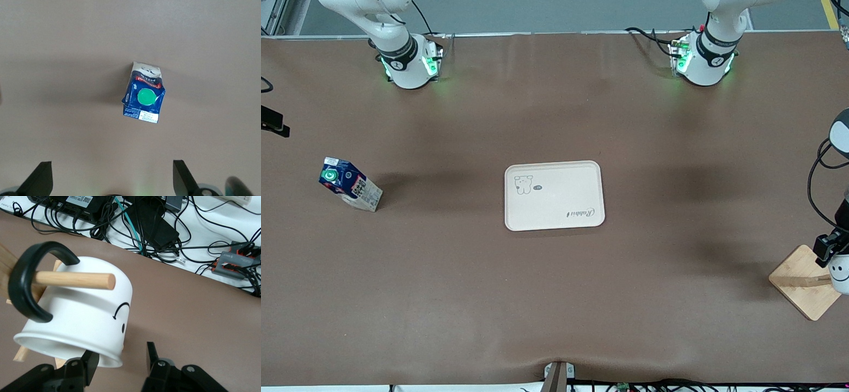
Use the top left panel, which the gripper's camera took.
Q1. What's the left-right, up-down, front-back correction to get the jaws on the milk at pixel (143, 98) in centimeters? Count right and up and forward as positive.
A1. (+4.7, +1.6, +23.3)

